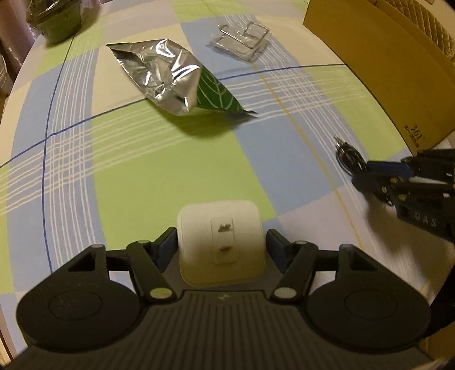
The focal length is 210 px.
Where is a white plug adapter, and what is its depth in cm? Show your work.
Location: (220, 239)
Opposite edges: (178, 247), (265, 239)
Apparent span = sqrt((265 - 178)^2 + (247 - 239)^2) = 87 px
Actual span ≈ 5.8 cm
Distance from the camera = focal length * actual span / apparent span = 210 * 5.8 / 87 = 14.0 cm
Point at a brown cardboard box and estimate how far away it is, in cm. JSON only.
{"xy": [383, 65], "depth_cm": 21.1}
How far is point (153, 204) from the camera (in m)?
0.177
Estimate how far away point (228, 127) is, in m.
0.213
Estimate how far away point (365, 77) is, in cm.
25.7
